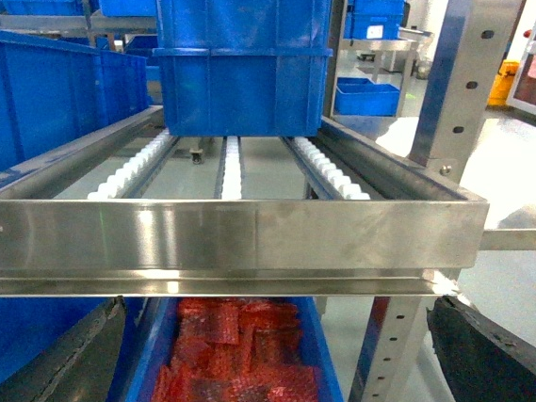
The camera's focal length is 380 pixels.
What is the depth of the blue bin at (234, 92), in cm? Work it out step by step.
Physical size ≈ 31.7 cm
Edge pixels: (163, 92), (323, 92)
Size in pixels = 323 − 163 = 160 px
Distance = focal length × physical size / size in pixels = 380 × 31.7 / 160 = 75.3 cm
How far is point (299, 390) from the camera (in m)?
0.707
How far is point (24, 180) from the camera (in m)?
0.390
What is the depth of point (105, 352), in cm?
8.6
